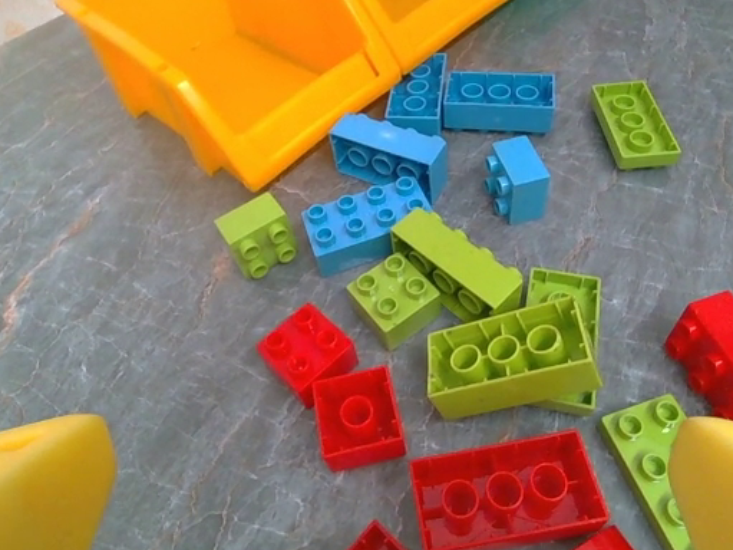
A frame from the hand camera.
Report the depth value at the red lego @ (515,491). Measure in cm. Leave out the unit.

20.0

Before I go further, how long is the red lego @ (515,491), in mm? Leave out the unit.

64

